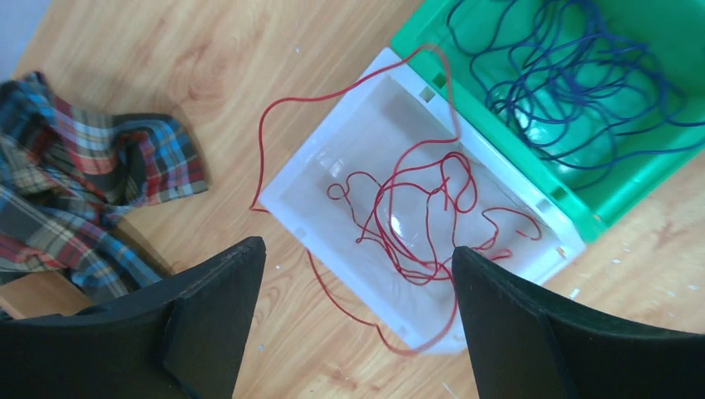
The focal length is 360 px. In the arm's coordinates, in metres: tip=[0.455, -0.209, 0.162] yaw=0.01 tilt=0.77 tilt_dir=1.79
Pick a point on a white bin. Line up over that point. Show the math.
White bin: pixel (382, 118)
Where the gripper would land: (395, 205)
Gap right in the image: about -0.010 m
Gap up in the image: about 0.067 m
Image right, in the arm's axes = (cos(yaw), sin(yaw)) = (cos(0.01), sin(0.01)) = (1.000, 0.010)
Image up, in the arm's axes = (-sin(yaw), cos(yaw)) = (-0.010, 1.000)
Move = gap right * image right + gap up * image up = -0.010 * (1.000, 0.010) + 0.067 * (-0.010, 1.000) = (-0.011, 0.067) m
New position = tip + move = (0.455, -0.209) + (-0.011, 0.067) = (0.444, -0.142) m
Length of the move = sqrt((-0.011)^2 + 0.067^2) = 0.068 m
Lined up before moving (within 0.02 m)? 0.068 >= 0.02, so no
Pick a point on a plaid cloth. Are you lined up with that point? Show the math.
Plaid cloth: pixel (91, 164)
Where the gripper would land: (395, 205)
Gap right in the image: about -0.230 m
Gap up in the image: about 0.029 m
Image right, in the arm's axes = (cos(yaw), sin(yaw)) = (cos(0.01), sin(0.01)) = (1.000, 0.010)
Image up, in the arm's axes = (-sin(yaw), cos(yaw)) = (-0.010, 1.000)
Move = gap right * image right + gap up * image up = -0.230 * (1.000, 0.010) + 0.029 * (-0.010, 1.000) = (-0.230, 0.027) m
New position = tip + move = (0.455, -0.209) + (-0.230, 0.027) = (0.225, -0.182) m
Length of the move = sqrt((-0.230)^2 + 0.027^2) = 0.232 m
Lined up (within 0.02 m)? 0.232 >= 0.02, so no
